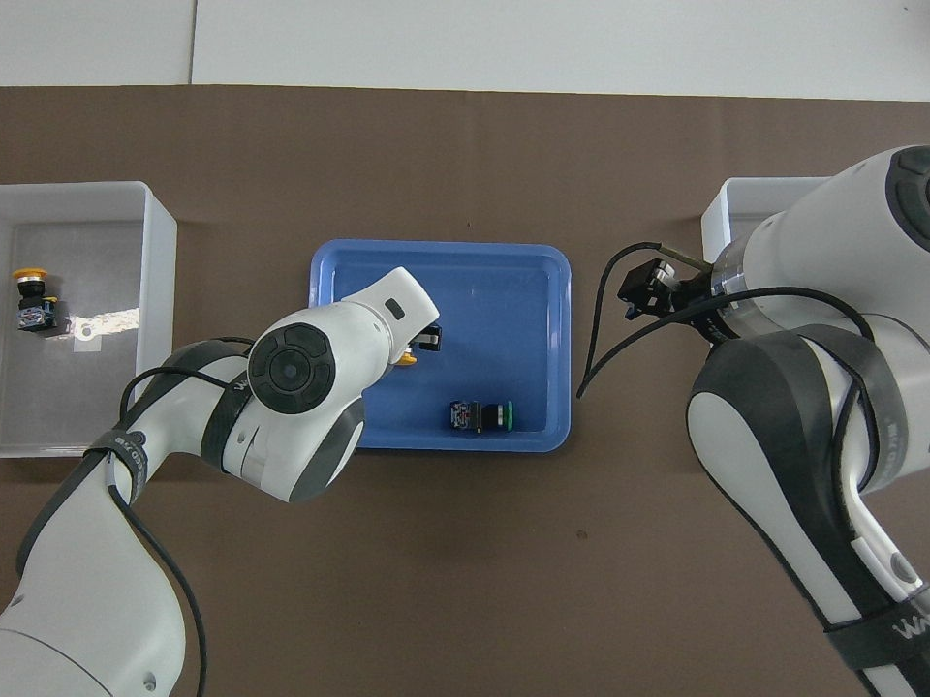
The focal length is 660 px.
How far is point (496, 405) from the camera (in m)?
0.845
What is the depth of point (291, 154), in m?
0.917
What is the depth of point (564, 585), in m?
0.846
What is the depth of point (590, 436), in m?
0.865
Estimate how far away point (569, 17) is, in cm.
95.4
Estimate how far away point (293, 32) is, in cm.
94.0
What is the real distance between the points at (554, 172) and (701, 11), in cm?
33.1
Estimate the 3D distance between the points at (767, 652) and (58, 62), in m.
1.238
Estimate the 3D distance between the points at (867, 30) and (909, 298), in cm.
82.1
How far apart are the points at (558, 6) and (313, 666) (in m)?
0.957
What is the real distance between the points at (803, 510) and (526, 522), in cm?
54.3
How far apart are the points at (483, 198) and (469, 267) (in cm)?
10.0
